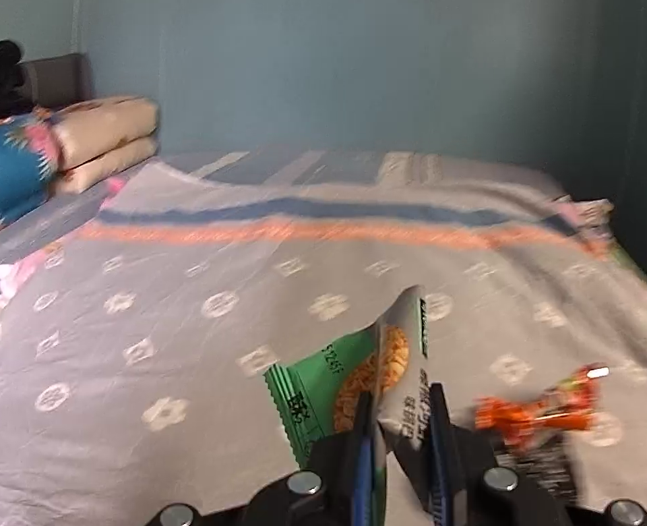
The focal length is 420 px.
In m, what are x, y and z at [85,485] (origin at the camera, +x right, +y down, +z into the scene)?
(-0.231, 0.192, 0.296)

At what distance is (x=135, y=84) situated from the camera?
1.801 meters

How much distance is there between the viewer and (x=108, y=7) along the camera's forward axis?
166.8cm

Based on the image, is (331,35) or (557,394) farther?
(331,35)

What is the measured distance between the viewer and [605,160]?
52.44 inches

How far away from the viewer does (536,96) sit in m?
1.338

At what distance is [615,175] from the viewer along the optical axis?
1.342 metres

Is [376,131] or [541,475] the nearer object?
[541,475]

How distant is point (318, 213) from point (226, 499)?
563 millimetres

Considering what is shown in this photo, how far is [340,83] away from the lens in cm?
155.2

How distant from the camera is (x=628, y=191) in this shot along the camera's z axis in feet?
4.219

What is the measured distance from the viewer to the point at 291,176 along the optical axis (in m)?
1.274

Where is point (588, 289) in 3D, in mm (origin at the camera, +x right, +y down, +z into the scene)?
(367, 32, 495)

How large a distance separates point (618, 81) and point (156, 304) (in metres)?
1.674

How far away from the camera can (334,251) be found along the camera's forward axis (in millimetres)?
658

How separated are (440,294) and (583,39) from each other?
4.506 ft

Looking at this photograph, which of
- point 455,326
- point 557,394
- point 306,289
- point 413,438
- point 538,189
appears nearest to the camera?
point 413,438

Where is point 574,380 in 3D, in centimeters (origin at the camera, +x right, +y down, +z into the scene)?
(21.3, 9.9, 29.8)

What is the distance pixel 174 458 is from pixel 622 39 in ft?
5.946

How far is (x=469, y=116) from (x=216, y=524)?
162.1 centimetres

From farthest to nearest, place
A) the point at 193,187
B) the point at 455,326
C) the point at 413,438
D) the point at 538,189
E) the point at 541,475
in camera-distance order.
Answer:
1. the point at 538,189
2. the point at 193,187
3. the point at 455,326
4. the point at 541,475
5. the point at 413,438

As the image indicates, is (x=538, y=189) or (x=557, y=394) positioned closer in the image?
(x=557, y=394)

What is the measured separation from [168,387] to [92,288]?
28.3 centimetres
